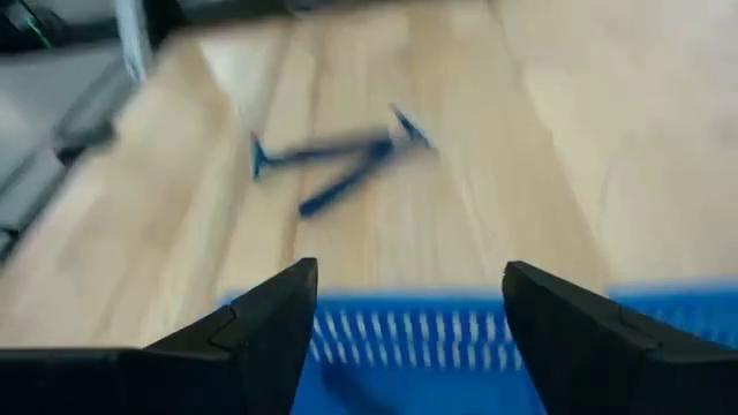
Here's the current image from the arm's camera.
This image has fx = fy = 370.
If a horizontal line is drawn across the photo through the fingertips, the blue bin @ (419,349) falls below it.
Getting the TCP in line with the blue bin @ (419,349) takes 12 millimeters right and 69 millimeters down.
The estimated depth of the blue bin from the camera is 177 millimeters.
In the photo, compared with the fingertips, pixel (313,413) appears lower.
